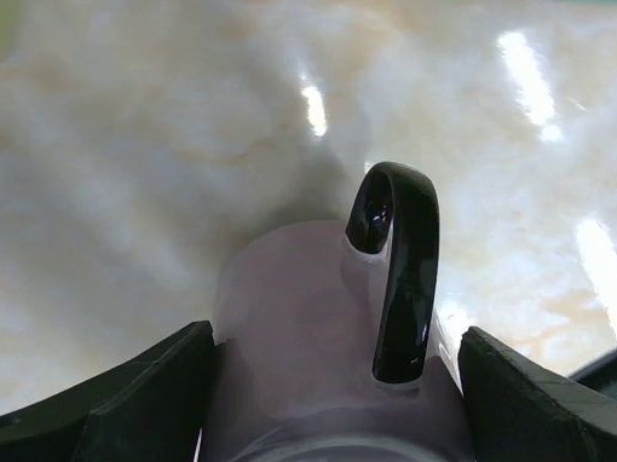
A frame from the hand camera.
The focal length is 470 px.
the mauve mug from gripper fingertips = 4.5 cm.
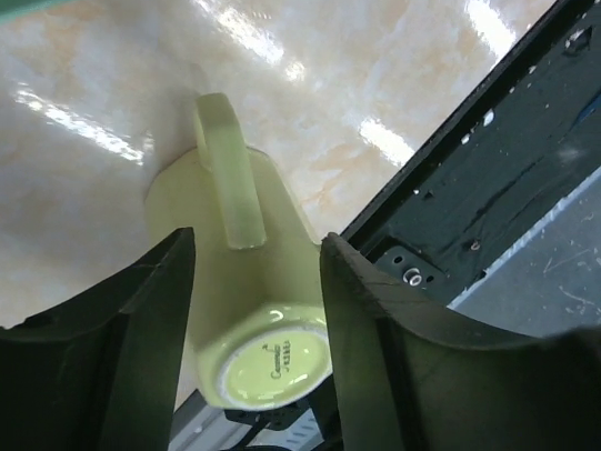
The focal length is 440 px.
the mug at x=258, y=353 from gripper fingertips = 3.9 cm.
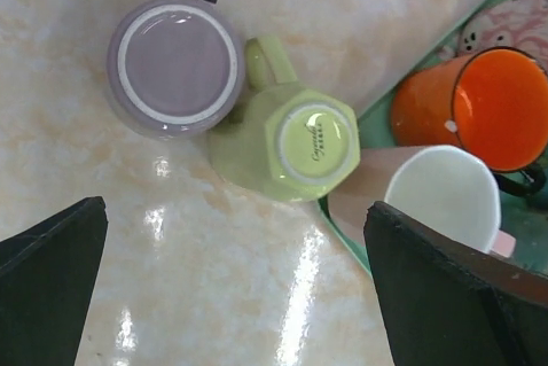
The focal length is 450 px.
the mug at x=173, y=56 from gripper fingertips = 14.1 cm.
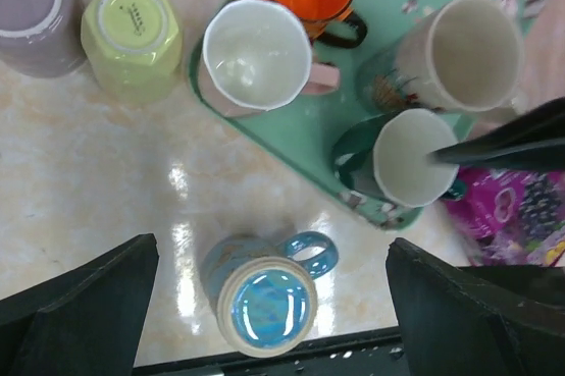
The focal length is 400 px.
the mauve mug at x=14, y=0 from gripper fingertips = 27.4 cm.
